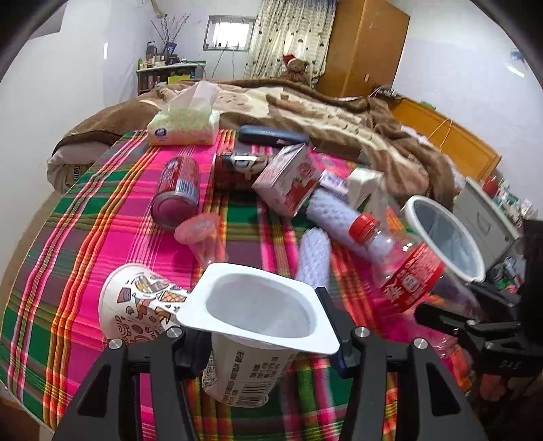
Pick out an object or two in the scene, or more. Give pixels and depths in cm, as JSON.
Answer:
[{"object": "white yogurt cup", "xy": [258, 315], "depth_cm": 10.7}, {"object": "patterned paper cup", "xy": [136, 302], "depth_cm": 11.4}, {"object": "tissue pack", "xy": [185, 127], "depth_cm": 33.1}, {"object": "red can", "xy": [178, 190], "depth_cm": 18.2}]

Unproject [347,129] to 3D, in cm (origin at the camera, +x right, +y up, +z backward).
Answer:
(36.1, 50.3, -82.0)

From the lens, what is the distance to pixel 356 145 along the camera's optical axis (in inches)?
26.75

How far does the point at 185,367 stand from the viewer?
6.2cm

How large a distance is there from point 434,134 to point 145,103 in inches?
70.60

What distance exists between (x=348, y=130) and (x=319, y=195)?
0.79 m

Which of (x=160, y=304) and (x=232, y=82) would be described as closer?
(x=160, y=304)

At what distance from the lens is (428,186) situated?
28.27 inches

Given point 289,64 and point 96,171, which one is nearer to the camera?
point 96,171

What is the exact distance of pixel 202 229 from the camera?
0.18 metres

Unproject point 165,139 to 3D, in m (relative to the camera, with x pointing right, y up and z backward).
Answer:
(-0.201, 0.190, -0.336)

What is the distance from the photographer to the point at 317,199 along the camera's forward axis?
0.24m

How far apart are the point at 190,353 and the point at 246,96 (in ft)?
4.29

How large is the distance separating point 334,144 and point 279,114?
0.50 metres

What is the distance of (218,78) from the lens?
197.8 cm

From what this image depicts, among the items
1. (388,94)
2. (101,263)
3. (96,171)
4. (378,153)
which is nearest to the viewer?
(101,263)

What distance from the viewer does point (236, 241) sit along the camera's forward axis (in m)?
0.22

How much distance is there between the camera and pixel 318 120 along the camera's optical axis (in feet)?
2.87
